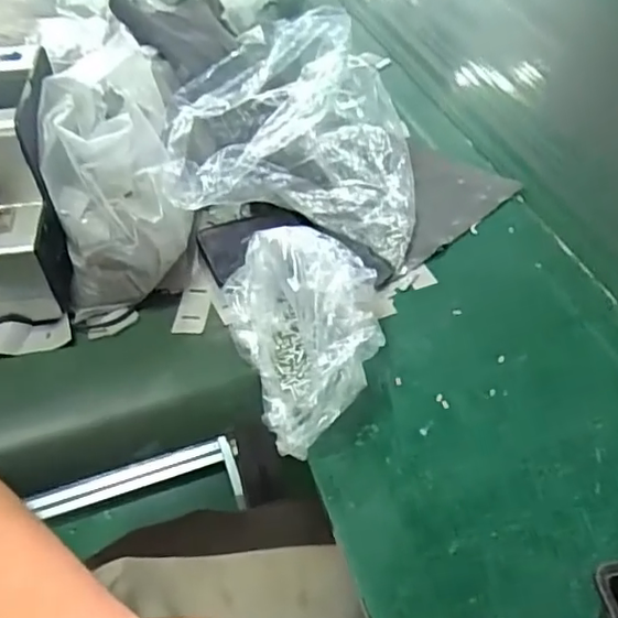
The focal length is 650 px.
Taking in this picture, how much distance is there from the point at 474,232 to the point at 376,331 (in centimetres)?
18.7

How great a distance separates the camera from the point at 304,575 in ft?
1.856

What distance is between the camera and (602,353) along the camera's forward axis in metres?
0.509

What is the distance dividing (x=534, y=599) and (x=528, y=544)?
34 millimetres

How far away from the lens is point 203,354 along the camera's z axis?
19.98 inches

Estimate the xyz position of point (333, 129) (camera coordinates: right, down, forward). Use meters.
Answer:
(0.025, -0.186, 0.687)

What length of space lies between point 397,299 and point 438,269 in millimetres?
53

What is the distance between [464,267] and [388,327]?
0.098 m

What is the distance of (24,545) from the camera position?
315 millimetres

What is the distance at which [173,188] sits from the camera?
511mm

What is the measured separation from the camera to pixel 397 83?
844 millimetres

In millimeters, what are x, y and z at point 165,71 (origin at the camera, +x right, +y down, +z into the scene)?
(-132, -219, 611)

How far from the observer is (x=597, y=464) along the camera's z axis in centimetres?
44.0

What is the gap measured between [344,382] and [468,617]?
0.548ft

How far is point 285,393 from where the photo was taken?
0.475m

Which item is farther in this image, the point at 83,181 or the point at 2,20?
the point at 2,20

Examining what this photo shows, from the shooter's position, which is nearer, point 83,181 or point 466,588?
point 466,588

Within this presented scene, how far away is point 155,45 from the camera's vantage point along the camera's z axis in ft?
2.038

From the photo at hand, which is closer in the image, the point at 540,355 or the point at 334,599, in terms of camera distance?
the point at 540,355

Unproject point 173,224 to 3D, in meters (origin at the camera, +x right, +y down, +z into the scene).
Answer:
(-0.109, -0.068, 0.526)

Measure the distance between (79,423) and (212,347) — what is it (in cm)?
11.3

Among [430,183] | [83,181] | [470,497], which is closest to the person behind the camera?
[470,497]

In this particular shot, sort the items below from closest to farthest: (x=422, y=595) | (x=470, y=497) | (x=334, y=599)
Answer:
(x=422, y=595)
(x=470, y=497)
(x=334, y=599)
